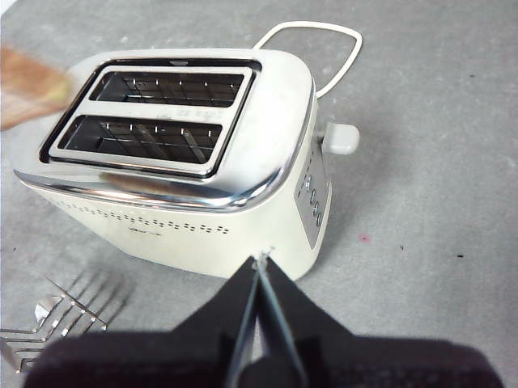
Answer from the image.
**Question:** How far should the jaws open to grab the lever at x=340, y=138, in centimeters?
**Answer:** 2.9 cm.

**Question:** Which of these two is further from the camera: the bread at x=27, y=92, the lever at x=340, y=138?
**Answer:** The lever.

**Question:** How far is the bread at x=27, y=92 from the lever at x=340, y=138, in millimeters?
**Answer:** 221 mm.

